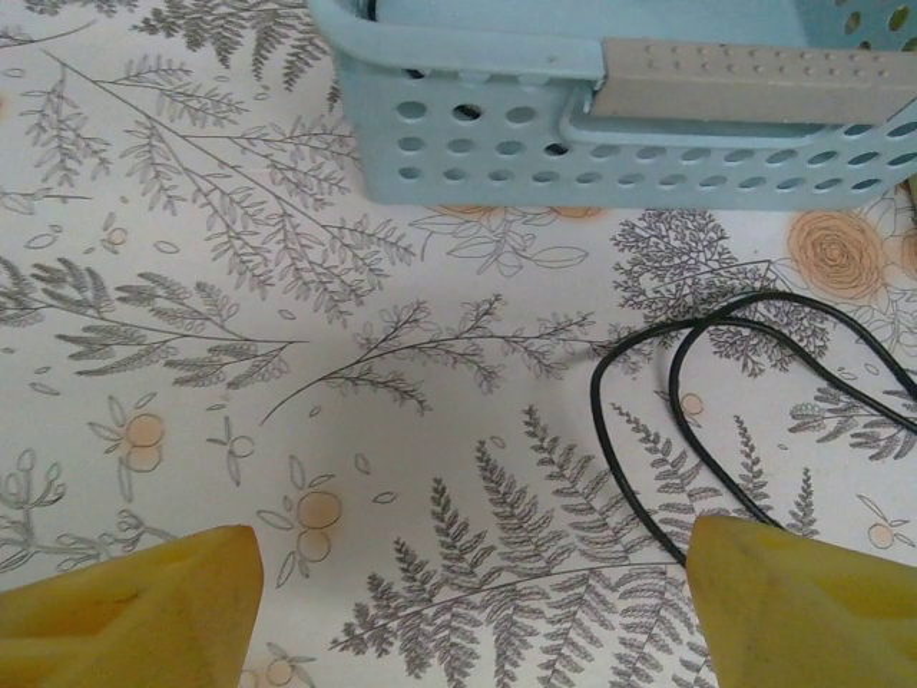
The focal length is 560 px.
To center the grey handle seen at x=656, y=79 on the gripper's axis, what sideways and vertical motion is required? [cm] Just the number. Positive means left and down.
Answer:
(-4.1, -7.1)
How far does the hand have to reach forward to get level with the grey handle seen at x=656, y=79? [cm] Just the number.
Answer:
6.8
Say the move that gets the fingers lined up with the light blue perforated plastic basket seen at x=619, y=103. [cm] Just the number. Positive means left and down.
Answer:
(-3.4, -6.6)
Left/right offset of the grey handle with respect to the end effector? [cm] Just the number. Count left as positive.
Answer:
-4.1
